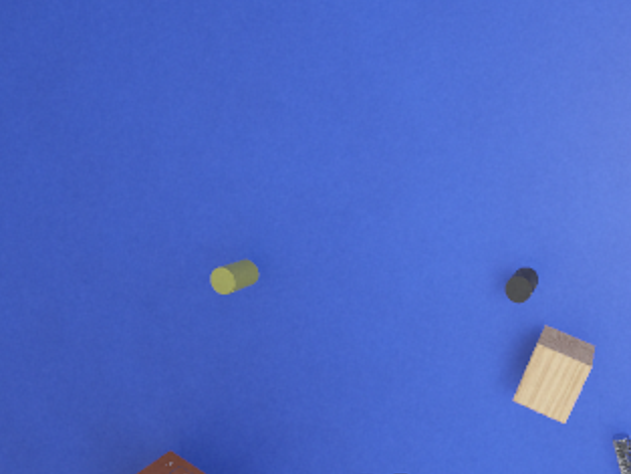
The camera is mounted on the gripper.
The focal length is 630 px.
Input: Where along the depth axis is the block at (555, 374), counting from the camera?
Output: 14.0 in
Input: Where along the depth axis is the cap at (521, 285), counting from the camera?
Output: 14.6 in
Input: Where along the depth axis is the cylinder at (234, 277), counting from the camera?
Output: 18.3 in
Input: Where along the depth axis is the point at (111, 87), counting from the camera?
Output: 20.6 in
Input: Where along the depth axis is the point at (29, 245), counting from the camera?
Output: 23.2 in
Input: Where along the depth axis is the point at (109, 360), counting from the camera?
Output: 22.6 in
